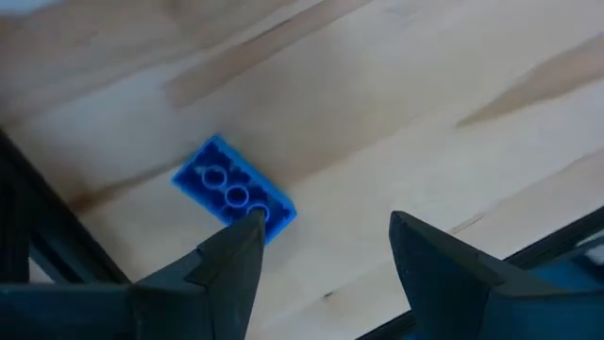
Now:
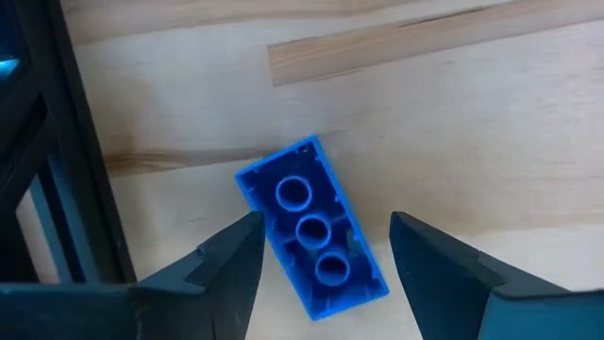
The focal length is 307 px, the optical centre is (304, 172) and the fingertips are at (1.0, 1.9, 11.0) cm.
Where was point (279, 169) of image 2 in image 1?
[198, 165]
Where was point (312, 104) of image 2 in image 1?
[208, 113]
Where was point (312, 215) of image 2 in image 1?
[232, 186]
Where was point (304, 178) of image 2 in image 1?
[217, 165]
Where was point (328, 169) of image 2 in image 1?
[231, 153]
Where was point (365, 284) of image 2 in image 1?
[283, 215]
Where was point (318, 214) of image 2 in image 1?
[235, 184]
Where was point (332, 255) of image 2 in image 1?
[255, 205]
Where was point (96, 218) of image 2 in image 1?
[82, 249]
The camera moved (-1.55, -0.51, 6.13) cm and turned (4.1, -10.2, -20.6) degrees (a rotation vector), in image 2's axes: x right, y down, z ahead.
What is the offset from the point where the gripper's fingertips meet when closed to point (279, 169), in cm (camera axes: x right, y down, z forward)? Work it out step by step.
Match in image 1: (198, 165)
Lens distortion: small
Corrected for the turn = (198, 165) rotated by (-4.1, 10.2, 20.6) degrees = (260, 161)
Disparity in x = 260 − 279 = -19 px
Pixels from centre = 260 − 304 = -44 px
Depth = (focal length × move right − pixels from centre × move ahead) ÷ disparity = (307 × (-1.55) − (-44) × 6.13) ÷ (-19) = (-475.85 − (-269.72)) ÷ (-19) = -206.13 ÷ (-19) = 10.8 cm
Right of the camera = (x − centre x) × depth ÷ focal length = (279 − 304) × 10.8 ÷ 307 = -0.9 cm
Down from the camera = (y − centre y) × depth ÷ focal length = (169 − 172) × 10.8 ÷ 307 = -0.1 cm
From the fingertips = (right, down, depth) − fingertips = (-0.9, -0.1, 10.8) − (1.0, 1.9, 11.0) = (-1.9, -2.0, -0.2) cm
Between the fingers? no
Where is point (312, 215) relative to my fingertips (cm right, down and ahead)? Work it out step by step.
Match in image 1: (232, 186)
Lens distortion: small
Corrected for the turn = (232, 186) rotated by (-4.1, 10.2, 20.6) degrees = (282, 191)
Disparity in x = 282 − 312 = -30 px
Pixels from centre = 282 − 304 = -22 px
Depth = (focal length × move right − pixels from centre × move ahead) ÷ disparity = (307 × (-1.55) − (-22) × 6.13) ÷ (-30) = (-475.85 − (-134.86)) ÷ (-30) = -340.99 ÷ (-30) = 11.4 cm
Right of the camera = (x − centre x) × depth ÷ focal length = (312 − 304) × 11.4 ÷ 307 = 0.3 cm
Down from the camera = (y − centre y) × depth ÷ focal length = (215 − 172) × 11.4 ÷ 307 = 1.6 cm
From the fingertips = (right, down, depth) − fingertips = (0.3, 1.6, 11.4) − (1.0, 1.9, 11.0) = (-0.7, -0.3, 0.4) cm
Between the fingers? maybe
